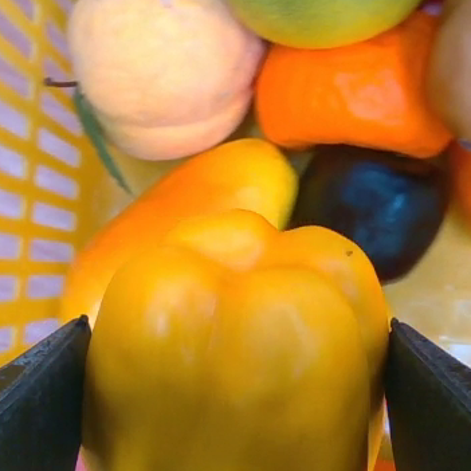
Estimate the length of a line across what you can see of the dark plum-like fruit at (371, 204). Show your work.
Actual size ~ 5.8 cm
Edges: (305, 171), (435, 237)
Apparent size = sqrt((435 - 305)**2 + (237 - 171)**2) = 146 px
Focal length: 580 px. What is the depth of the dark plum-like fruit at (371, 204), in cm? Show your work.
Distance = focal length * actual size / apparent size = 580 * 5.8 / 146 = 23.0 cm
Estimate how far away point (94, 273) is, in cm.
22.2
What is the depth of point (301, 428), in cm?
11.3
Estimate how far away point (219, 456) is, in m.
0.115
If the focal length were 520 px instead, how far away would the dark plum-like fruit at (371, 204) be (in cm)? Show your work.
Distance = focal length * actual size / apparent size = 520 * 5.8 / 146 = 20.7 cm
